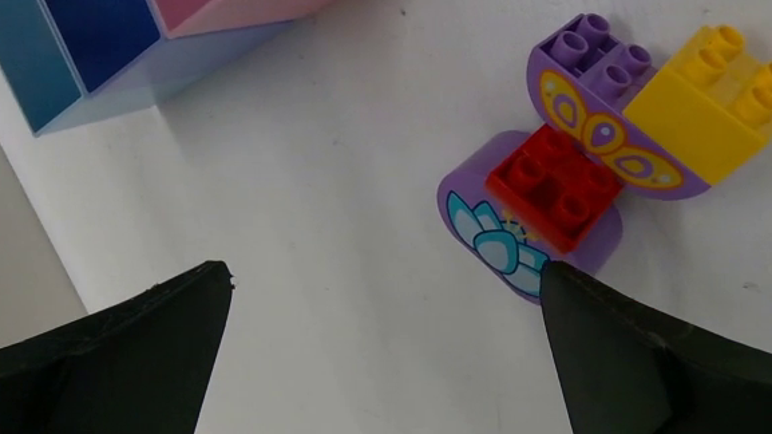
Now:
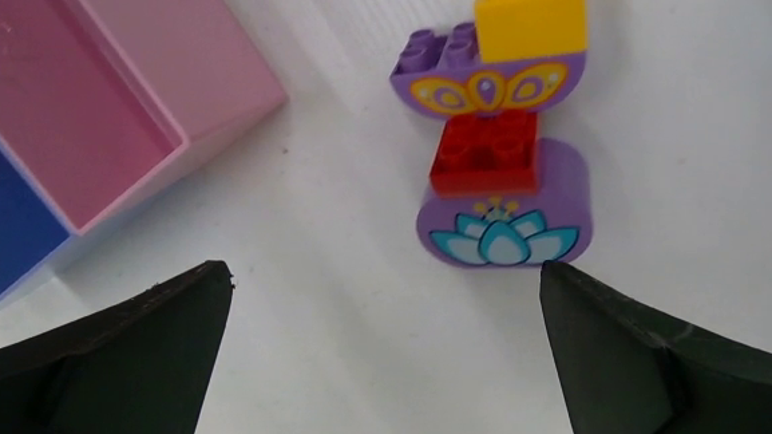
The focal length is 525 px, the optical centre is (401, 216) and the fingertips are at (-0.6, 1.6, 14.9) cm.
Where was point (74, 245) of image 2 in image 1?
[169, 63]
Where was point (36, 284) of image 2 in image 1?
[135, 105]
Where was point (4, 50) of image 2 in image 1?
out of view
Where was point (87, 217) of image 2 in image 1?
[180, 18]
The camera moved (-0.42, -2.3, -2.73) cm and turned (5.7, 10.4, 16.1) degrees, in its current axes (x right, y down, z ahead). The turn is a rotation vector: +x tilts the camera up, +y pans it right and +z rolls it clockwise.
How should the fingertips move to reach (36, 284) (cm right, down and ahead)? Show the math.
Match in image 1: (135, 105)
Lens distortion: small
Without the rotation = (135, 105) rotated by (-5.7, -10.4, -16.1) degrees = (-10, 249)
Disparity in x = -10 - 36 = -46 px
Pixels from centre = -10 - 401 = -411 px
Depth = (focal length · move right - pixels from centre · move ahead) / disparity = (525 · (-0.42) - (-411) · (-2.73)) / (-46) = (-220.5 - 1122.03) / (-46) = -1342.53 / (-46) = 29.2 cm
Right of the camera ≈ -20.6 cm
Down from the camera ≈ 3.8 cm
Offset = (right, down, depth) - fingertips = (-20.6, 3.8, 29.2) - (-0.6, 1.6, 14.9) = (-20.0, 2.2, 14.3) cm
Between the fingers? no
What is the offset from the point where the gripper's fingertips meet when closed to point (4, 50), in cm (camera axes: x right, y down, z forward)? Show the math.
Match in image 1: out of view, so can't triangulate
Estimated depth ≈ 20.5 cm
Right of the camera ≈ -15.7 cm
Down from the camera ≈ -6.6 cm
Offset = (right, down, depth) - fingertips = (-15.7, -6.6, 20.5) - (-0.6, 1.6, 14.9) = (-15.1, -8.2, 5.6) cm
Between the fingers? no
